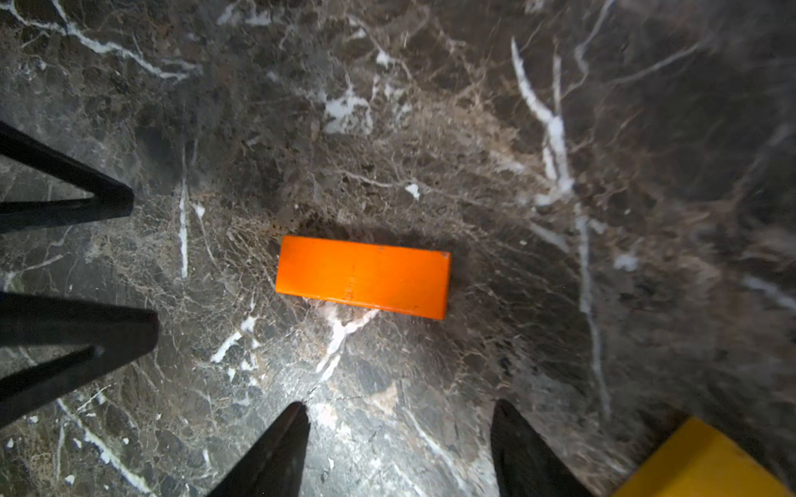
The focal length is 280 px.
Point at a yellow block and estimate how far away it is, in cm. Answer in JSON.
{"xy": [697, 464], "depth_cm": 9.9}
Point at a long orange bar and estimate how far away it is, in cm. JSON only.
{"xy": [379, 276], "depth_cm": 13.4}
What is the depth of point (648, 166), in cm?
12.3
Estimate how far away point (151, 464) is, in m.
0.176
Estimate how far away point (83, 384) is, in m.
0.086
